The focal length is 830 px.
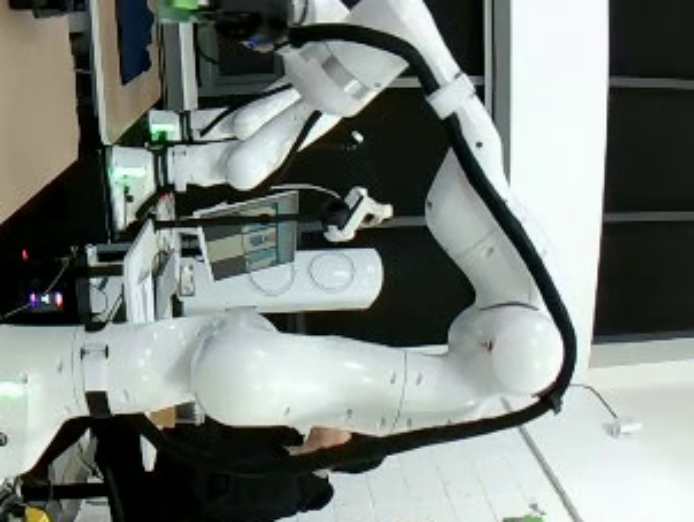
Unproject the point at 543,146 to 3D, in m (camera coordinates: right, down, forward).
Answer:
(1.203, -0.703, 4.966)

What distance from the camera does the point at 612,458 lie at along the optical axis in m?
4.53

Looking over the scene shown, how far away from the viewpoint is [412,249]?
520.0cm

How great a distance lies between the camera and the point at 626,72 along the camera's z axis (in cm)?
502.8

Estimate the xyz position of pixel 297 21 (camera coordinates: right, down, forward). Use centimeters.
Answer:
(-5.6, -28.8, 97.4)

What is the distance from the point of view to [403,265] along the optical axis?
523.4cm

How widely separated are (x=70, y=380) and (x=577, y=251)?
4.67 meters

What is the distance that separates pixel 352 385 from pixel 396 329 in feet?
14.72

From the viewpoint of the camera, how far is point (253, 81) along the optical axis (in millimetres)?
4874

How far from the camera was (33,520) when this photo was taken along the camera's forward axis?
942 mm

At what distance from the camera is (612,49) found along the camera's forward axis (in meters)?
4.97

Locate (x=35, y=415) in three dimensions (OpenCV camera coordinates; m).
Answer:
(-0.365, 0.180, 0.919)

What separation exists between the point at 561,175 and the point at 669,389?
5.181 ft

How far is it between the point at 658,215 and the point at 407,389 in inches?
192.28

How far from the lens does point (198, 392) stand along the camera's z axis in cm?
91.1

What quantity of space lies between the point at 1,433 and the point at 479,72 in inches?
175.23

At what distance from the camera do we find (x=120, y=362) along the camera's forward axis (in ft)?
3.04
